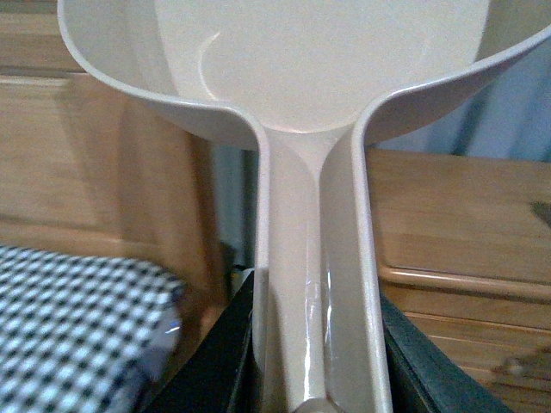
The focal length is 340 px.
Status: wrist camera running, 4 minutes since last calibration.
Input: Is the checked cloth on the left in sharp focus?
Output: No, it is blurry
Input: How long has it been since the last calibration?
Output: 4 minutes
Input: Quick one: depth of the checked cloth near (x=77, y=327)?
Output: 37.8 centimetres
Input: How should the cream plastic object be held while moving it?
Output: Firmly by its narrow handle
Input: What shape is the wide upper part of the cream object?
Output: Curved and scoop-like, flaring outward
